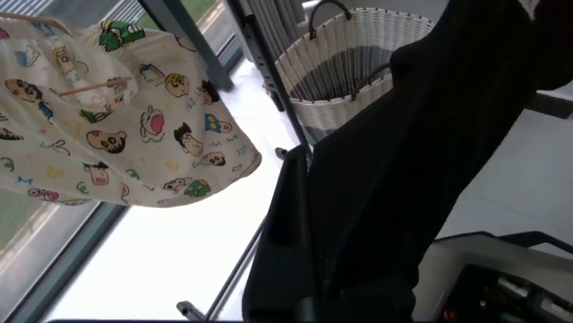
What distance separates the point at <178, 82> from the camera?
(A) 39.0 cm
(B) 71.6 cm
(A) 39.0 cm
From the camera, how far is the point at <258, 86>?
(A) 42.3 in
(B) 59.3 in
(B) 59.3 in
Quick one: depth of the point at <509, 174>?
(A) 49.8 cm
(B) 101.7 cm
(B) 101.7 cm
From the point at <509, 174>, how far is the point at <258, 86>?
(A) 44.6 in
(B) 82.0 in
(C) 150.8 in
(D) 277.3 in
(A) 44.6 in
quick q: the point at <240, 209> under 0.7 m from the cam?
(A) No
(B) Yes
(A) No
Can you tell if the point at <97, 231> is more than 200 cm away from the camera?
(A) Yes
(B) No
(B) No
